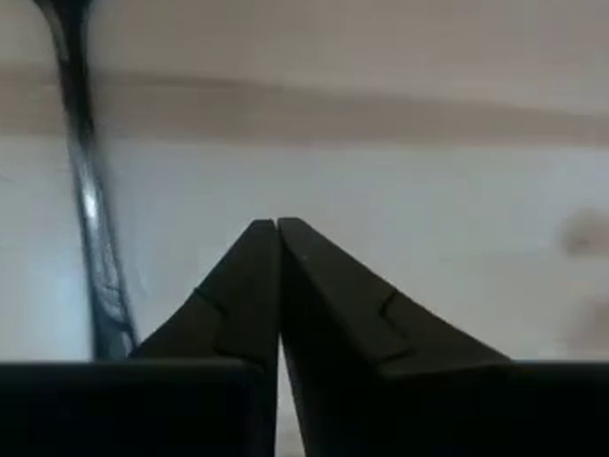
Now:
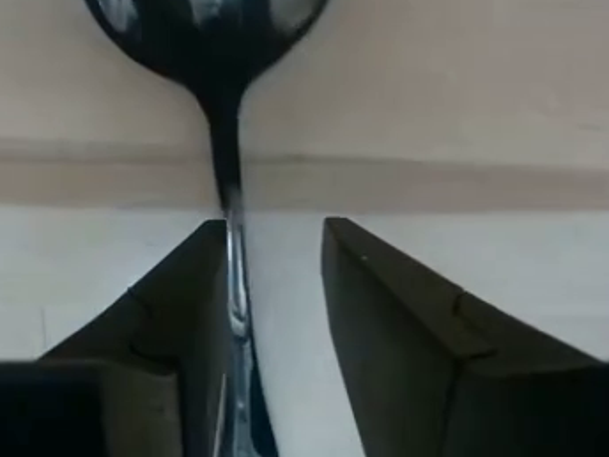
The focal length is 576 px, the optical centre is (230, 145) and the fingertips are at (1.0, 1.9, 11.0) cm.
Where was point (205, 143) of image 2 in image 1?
[49, 60]
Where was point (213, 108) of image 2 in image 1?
[57, 22]
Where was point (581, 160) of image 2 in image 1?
[445, 92]
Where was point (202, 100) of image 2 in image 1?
[44, 9]
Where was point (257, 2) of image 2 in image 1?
out of view
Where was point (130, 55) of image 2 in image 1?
out of view
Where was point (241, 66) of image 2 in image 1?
out of view
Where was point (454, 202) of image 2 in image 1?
[317, 132]
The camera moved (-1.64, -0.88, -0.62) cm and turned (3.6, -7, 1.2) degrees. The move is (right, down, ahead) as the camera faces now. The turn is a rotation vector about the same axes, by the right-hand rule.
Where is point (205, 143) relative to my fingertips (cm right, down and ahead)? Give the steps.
Match in image 1: (49, 60)
Lens distortion: small
Corrected for the turn = (49, 60) rotated by (-3.6, 7, -1.2) degrees = (124, 102)
Parallax in x = 124 - 205 = -81 px
Pixels from centre = 124 - 230 = -106 px
Depth = (focal length * move right - pixels from centre * move ahead) / parallax = (576 * (-1.64) - (-106) * (-0.62)) / (-81) = (-944.64 - 65.72) / (-81) = -1010.36 / (-81) = 12.5 cm
Right of the camera = (x - centre x) * depth / focal length = (205 - 230) * 12.5 / 576 = -0.5 cm
Down from the camera = (y - centre y) * depth / focal length = (143 - 145) * 12.5 / 576 = 0.0 cm
Offset = (right, down, depth) - fingertips = (-0.5, 0.0, 12.5) - (1.0, 1.9, 11.0) = (-1.5, -1.9, 1.5) cm
Between the fingers? no
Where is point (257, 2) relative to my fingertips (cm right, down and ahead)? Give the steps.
Match in image 1: out of view, so can't triangulate
Estimated depth ≈ 9.5 cm
Right of the camera = (x - centre x) * depth / focal length = (257 - 230) * 9.5 / 576 = 0.4 cm
Down from the camera = (y - centre y) * depth / focal length = (2 - 145) * 9.5 / 576 = -2.4 cm
Offset = (right, down, depth) - fingertips = (0.4, -2.4, 9.5) - (1.0, 1.9, 11.0) = (-0.6, -4.3, -1.5) cm
Between the fingers? no
